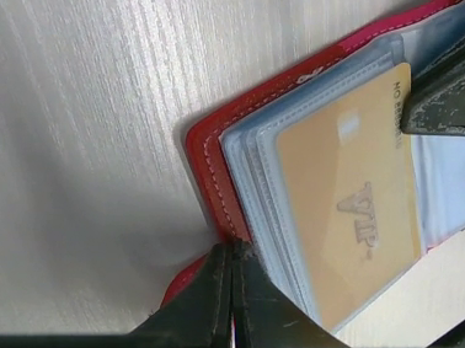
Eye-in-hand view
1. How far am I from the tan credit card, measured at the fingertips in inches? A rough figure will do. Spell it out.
Two inches.
